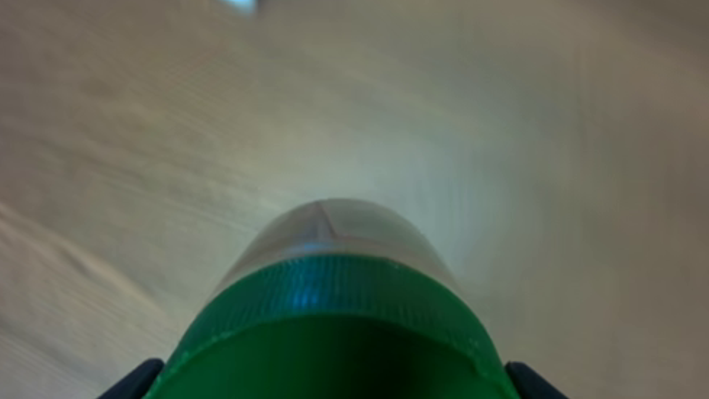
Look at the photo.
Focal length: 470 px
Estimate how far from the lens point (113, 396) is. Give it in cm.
7.3 centimeters
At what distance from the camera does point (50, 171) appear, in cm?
36.7 centimeters
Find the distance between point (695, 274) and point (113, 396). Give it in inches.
16.9 inches
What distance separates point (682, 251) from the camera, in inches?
14.7 inches
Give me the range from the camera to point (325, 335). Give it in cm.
6.2 centimeters
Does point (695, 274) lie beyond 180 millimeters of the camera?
yes
